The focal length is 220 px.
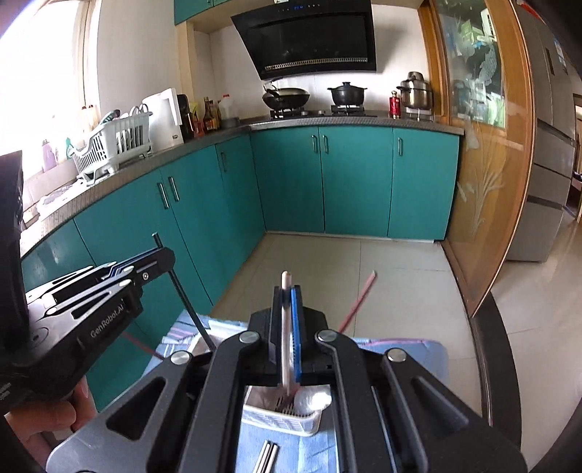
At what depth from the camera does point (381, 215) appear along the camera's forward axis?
1307mm

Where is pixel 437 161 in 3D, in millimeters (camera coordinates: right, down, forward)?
(850, -430, 1015)

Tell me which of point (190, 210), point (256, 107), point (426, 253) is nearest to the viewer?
point (190, 210)

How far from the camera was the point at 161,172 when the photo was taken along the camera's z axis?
0.677 meters

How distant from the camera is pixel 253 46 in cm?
114.6

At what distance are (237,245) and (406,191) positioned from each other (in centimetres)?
103.5

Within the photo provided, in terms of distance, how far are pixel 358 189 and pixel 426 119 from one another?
72.1cm

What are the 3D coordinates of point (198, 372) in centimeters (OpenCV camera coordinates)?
(-3.2, 4.8, 6.4)

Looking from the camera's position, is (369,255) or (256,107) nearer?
(369,255)

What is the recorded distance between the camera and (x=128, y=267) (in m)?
0.122

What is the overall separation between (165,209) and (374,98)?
61.06 inches

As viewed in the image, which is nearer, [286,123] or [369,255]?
[286,123]

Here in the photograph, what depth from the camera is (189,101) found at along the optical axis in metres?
1.266

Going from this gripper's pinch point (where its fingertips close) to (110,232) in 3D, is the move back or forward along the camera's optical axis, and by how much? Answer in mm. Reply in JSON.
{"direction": "forward", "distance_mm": 372}

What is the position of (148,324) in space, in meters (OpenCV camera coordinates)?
(-0.488, 0.310, 0.635)

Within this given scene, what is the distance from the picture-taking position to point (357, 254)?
1.316 metres

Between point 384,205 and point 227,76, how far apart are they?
160.3 centimetres

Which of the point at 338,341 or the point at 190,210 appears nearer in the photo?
the point at 338,341

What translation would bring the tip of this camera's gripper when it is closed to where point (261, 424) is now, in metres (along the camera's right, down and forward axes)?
(-0.038, 0.228, 0.103)

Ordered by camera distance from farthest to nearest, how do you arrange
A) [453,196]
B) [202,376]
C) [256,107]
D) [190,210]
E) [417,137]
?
1. [256,107]
2. [453,196]
3. [417,137]
4. [190,210]
5. [202,376]

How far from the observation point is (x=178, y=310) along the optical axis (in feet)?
2.595

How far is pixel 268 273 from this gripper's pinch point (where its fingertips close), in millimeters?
1153

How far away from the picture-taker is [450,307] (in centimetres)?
86.9

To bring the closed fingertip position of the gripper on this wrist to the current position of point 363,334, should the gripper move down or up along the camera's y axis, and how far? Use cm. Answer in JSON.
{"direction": "down", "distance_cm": 38.7}

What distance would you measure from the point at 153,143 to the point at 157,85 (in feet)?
2.416

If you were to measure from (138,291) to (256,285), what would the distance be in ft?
3.649

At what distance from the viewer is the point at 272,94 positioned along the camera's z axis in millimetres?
1169
